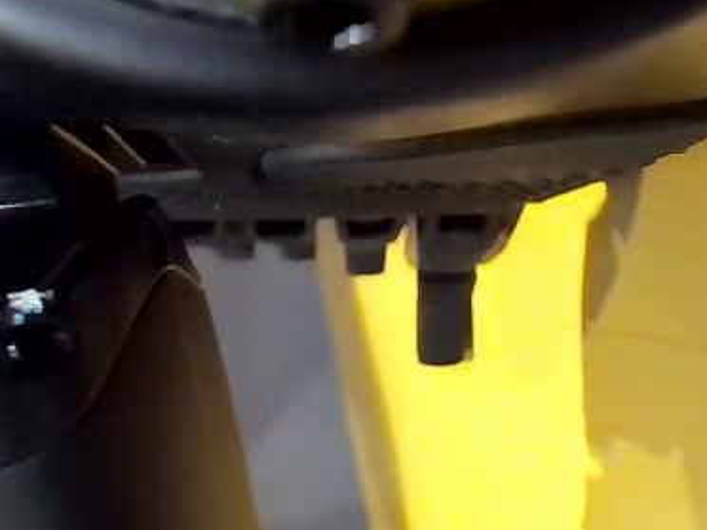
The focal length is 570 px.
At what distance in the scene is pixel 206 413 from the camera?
7.6cm

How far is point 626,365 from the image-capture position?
13.2 centimetres

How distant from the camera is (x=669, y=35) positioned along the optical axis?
0.201 feet

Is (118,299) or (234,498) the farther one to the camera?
(234,498)

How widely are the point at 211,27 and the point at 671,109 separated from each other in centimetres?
5.1

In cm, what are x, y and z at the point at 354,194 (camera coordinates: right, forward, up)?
(0.0, 8.4, 1.0)

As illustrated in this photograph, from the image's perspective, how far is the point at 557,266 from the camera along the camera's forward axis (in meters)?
0.145

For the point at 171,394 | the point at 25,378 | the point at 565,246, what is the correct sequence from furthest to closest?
the point at 565,246
the point at 171,394
the point at 25,378

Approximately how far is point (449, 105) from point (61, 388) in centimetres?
5.0

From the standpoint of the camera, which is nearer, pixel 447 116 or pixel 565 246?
pixel 447 116

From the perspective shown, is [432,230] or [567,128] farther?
[432,230]

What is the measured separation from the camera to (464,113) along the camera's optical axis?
6.8 centimetres

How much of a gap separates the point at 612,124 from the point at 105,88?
0.056 metres

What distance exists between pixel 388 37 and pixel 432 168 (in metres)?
0.023

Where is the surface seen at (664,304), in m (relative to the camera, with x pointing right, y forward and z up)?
(0.061, 0.124, -0.008)

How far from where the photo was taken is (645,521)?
129mm

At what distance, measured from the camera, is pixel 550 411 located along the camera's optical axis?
0.148 meters

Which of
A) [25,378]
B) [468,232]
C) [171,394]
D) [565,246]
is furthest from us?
[565,246]

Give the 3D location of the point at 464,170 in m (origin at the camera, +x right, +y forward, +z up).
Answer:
(0.014, 0.080, 0.012)

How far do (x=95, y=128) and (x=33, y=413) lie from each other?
0.119 feet

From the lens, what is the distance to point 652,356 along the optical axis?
0.127 meters

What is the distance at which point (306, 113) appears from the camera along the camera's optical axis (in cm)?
6.4
